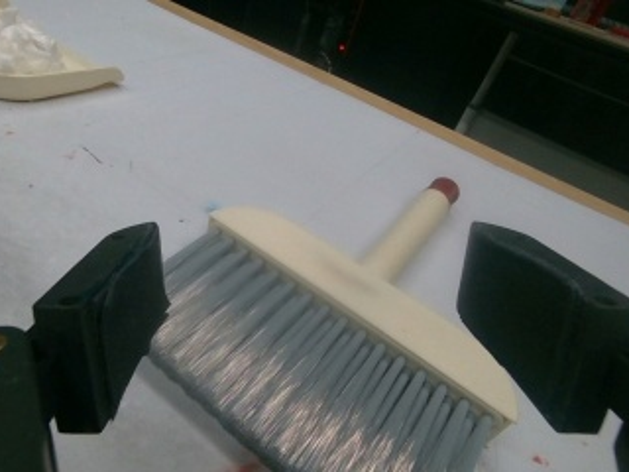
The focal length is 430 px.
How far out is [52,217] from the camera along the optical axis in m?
0.21

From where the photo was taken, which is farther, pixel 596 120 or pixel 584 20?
pixel 596 120

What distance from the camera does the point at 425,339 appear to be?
19.3 cm

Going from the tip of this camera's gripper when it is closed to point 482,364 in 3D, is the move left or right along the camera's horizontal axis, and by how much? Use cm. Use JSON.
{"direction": "right", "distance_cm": 7.3}

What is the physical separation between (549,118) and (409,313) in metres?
1.61

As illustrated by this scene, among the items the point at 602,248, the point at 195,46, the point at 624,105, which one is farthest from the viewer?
the point at 624,105

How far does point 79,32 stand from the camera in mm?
405

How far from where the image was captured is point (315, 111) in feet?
1.35

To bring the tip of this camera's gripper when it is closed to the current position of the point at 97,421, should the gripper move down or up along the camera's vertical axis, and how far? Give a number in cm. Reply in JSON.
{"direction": "down", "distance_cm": 2.2}

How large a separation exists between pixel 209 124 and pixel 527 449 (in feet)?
0.94

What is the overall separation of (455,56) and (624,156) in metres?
0.66

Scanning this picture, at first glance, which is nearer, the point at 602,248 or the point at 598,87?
the point at 602,248

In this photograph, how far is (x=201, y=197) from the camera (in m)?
0.26

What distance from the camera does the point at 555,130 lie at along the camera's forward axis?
1558mm

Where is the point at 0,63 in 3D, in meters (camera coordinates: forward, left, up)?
(0.286, 0.225, 0.124)

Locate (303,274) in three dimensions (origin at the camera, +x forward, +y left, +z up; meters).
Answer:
(0.203, 0.006, -0.018)

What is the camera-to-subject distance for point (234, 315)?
0.18m

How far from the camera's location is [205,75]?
40.7cm

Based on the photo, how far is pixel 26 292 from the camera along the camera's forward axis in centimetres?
17.1

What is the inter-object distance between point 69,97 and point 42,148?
0.249 ft

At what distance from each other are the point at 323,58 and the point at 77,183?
1.88 metres

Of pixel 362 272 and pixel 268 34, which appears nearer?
pixel 362 272

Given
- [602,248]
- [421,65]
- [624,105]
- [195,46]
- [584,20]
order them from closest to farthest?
[602,248]
[195,46]
[584,20]
[624,105]
[421,65]

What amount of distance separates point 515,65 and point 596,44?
22.19 inches

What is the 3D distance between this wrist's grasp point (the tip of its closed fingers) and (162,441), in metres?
0.09

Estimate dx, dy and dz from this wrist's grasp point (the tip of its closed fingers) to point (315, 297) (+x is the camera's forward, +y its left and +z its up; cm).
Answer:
(8.7, -0.1, -2.2)

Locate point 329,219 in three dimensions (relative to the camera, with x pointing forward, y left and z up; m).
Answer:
(0.279, -0.009, 0.011)
